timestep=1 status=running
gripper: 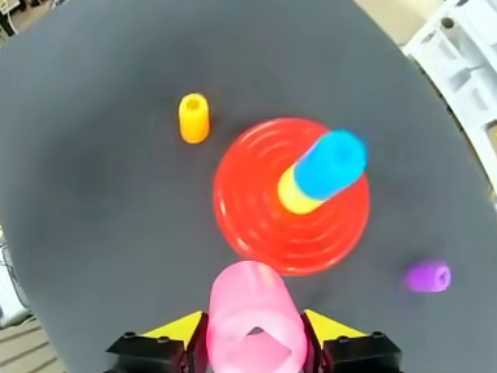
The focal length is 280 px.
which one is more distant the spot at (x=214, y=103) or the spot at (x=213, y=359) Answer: The spot at (x=214, y=103)
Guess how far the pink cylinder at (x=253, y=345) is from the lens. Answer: ~0.078 m
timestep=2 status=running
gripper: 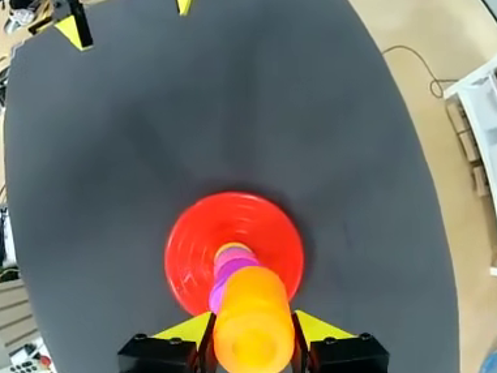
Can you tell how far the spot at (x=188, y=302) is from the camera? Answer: ~0.306 m
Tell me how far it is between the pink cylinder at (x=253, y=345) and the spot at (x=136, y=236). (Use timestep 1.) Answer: ~0.225 m
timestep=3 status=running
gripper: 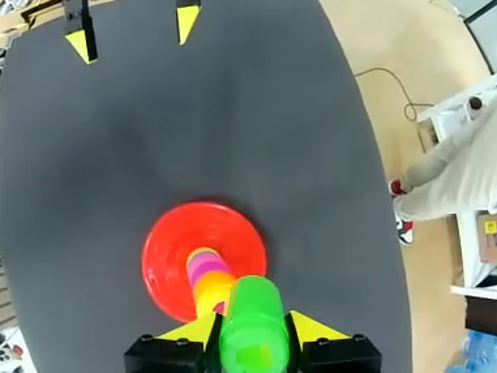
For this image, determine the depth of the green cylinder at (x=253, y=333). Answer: ~0.072 m
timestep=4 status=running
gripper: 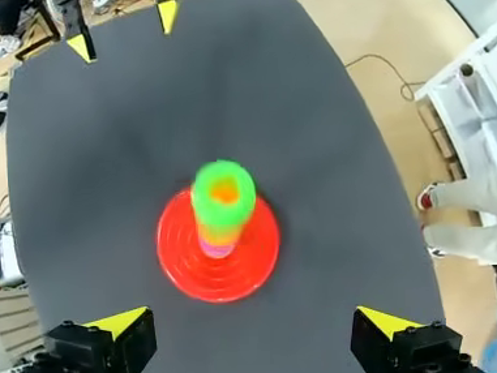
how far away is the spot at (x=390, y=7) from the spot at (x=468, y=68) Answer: ~1.126 m
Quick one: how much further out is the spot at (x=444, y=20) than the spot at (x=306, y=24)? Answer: ~1.251 m
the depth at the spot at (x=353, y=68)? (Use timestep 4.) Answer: ~1.419 m
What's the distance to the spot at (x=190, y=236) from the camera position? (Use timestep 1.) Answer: ~0.276 m
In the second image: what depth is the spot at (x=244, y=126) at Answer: ~0.371 m
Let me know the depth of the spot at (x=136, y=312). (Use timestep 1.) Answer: ~0.248 m
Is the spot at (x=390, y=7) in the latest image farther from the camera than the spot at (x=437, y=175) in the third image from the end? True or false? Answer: True
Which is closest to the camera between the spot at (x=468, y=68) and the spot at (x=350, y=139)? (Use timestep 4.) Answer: The spot at (x=350, y=139)
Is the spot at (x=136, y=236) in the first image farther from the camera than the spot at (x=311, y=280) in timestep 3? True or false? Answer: False
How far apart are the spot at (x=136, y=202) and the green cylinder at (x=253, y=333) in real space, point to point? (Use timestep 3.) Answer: ~0.336 m
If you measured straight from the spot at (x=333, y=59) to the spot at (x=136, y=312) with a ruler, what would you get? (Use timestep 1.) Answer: ~0.419 m
